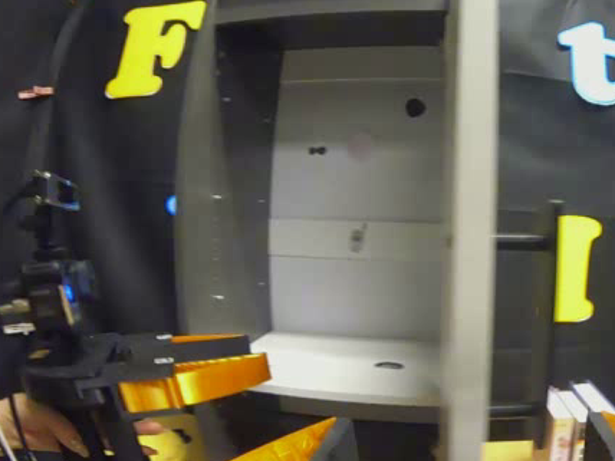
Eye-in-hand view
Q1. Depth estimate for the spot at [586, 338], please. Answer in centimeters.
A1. Around 89.6 centimeters.

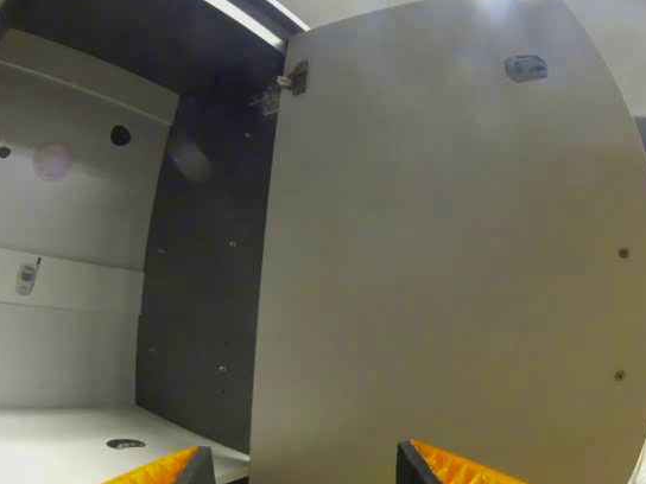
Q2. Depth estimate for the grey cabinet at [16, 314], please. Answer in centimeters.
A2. Around 36.0 centimeters.

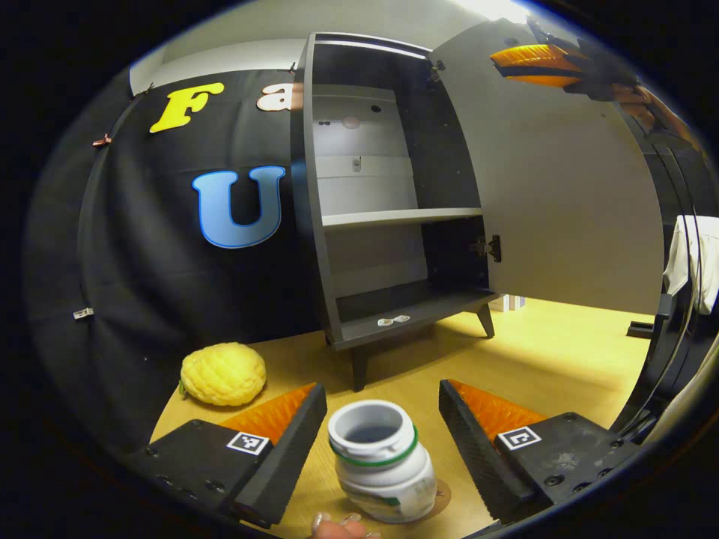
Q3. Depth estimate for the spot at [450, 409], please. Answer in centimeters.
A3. Around 10.6 centimeters.

